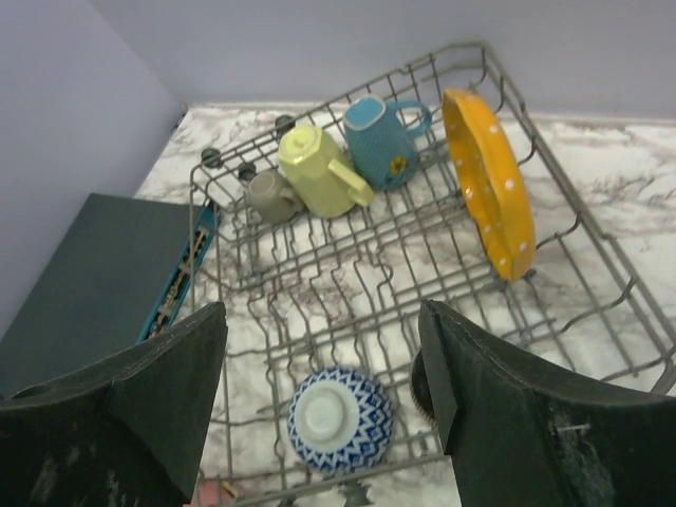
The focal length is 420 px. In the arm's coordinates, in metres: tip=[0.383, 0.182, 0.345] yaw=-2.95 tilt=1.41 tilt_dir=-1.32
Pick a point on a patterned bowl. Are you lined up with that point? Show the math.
Patterned bowl: at (341, 416)
Where the gripper would land if lowered vertically: (450, 430)
Offset right in the image ~ -0.094 m
Offset up in the image ~ 0.010 m
Image right, in the arm's axes = (cos(yaw), sin(yaw)) = (cos(-2.95), sin(-2.95)) = (-0.982, -0.190)
Image up, in the arm's axes = (-sin(yaw), cos(yaw)) = (0.190, -0.982)
Move = offset right * image right + offset up * image up = -0.094 * (-0.982, -0.190) + 0.010 * (0.190, -0.982) = (0.094, 0.008) m
Goal = tip + move = (0.383, 0.182) + (0.094, 0.008) = (0.477, 0.190) m
Length of the move = sqrt(0.094**2 + 0.008**2) = 0.094 m
Lined up (within 0.02 m)? 0.094 >= 0.02, so no
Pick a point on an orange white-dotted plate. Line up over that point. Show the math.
Orange white-dotted plate: at (489, 174)
Where the gripper would land if lowered vertically: (450, 430)
Offset right in the image ~ 0.077 m
Offset up in the image ~ 0.155 m
Image right, in the arm's axes = (cos(yaw), sin(yaw)) = (cos(-2.95), sin(-2.95)) = (-0.982, -0.190)
Image up, in the arm's axes = (-sin(yaw), cos(yaw)) = (0.190, -0.982)
Move = offset right * image right + offset up * image up = 0.077 * (-0.982, -0.190) + 0.155 * (0.190, -0.982) = (-0.046, -0.167) m
Goal = tip + move = (0.383, 0.182) + (-0.046, -0.167) = (0.337, 0.015) m
Length of the move = sqrt((-0.046)**2 + (-0.167)**2) = 0.173 m
Lined up to begin with (within 0.02 m)? 0.173 >= 0.02, so no
